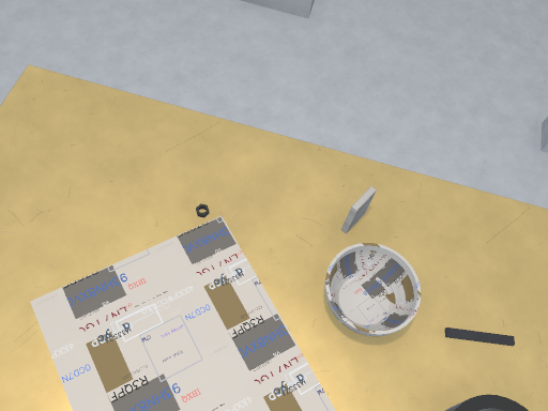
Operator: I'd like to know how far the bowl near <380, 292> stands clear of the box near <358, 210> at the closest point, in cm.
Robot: 3.2 cm
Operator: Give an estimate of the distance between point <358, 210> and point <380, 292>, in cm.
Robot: 9.0 cm
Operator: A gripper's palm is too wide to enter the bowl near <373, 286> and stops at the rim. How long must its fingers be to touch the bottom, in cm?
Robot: 3.8 cm
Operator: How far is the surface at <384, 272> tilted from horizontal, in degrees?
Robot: 56°
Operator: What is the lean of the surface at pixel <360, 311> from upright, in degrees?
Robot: 90°
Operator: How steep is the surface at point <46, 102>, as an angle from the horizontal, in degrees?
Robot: 0°
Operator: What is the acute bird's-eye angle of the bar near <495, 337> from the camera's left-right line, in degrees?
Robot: 6°
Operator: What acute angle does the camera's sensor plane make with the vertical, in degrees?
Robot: 60°
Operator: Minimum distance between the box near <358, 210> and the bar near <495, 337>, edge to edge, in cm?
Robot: 14.2 cm
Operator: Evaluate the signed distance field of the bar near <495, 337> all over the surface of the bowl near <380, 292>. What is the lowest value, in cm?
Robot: 4.8 cm
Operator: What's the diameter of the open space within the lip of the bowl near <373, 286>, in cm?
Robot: 8.8 cm
